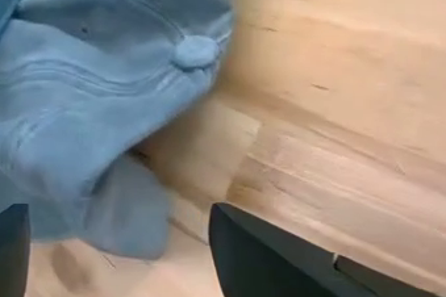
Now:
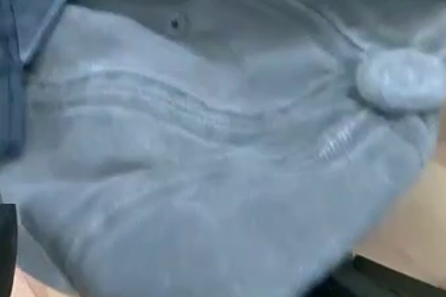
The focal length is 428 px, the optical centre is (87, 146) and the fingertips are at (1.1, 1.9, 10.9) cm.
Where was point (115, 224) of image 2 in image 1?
[36, 126]
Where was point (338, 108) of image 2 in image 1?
[166, 70]
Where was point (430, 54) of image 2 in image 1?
[211, 38]
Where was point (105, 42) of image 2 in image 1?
[37, 42]
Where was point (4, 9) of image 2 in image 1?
out of view
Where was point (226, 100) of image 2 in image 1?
[115, 75]
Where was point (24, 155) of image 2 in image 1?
out of view
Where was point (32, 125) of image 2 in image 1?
out of view
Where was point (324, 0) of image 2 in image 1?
[167, 11]
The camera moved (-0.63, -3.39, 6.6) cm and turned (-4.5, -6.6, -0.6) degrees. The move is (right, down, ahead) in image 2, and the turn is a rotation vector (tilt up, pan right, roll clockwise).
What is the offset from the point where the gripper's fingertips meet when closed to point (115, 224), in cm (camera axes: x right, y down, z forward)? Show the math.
Match in image 1: (36, 126)
Lens distortion: small
Corrected for the turn = (36, 126) rotated by (4.5, 6.6, 0.6) degrees = (86, 92)
Shift in y = 92 − 224 = -132 px
Pixels from centre = 92 − 146 = -54 px
Depth = (focal length × move down − pixels from centre × move ahead) / shift = (428 × (-3.39) − (-54) × 6.6) / (-132) = (-1450.92 − (-356.4)) / (-132) = -1094.52 / (-132) = 8.3 cm
Right of the camera = (x − centre x) × depth / focal length = (115 − 87) × 8.3 / 428 = 0.5 cm
Down from the camera = (y − centre y) × depth / focal length = (224 − 146) × 8.3 / 428 = 1.5 cm
From the fingertips = (right, down, depth) − fingertips = (0.5, 1.5, 8.3) − (1.1, 1.9, 10.9) = (-0.6, -0.4, -2.6) cm
Would the fingertips close on that exact spot? maybe
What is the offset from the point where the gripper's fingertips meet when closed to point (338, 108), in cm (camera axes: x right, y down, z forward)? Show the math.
Match in image 1: (166, 70)
Lens distortion: small
Corrected for the turn = (166, 70) rotated by (4.5, 6.6, 0.6) degrees = (221, 33)
Shift in x = 221 − 338 = -117 px
Pixels from centre = 221 − 87 = 134 px
Depth = (focal length × move right − pixels from centre × move ahead) / shift = (428 × (-0.63) − 134 × 6.6) / (-117) = (-269.64 − 884.4) / (-117) = -1154.04 / (-117) = 9.9 cm
Right of the camera = (x − centre x) × depth / focal length = (338 − 87) × 9.9 / 428 = 5.8 cm
Down from the camera = (y − centre y) × depth / focal length = (108 − 146) × 9.9 / 428 = -0.9 cm
From the fingertips = (right, down, depth) − fingertips = (5.8, -0.9, 9.9) − (1.1, 1.9, 10.9) = (4.7, -2.8, -1.0) cm
Would the fingertips close on that exact spot? no
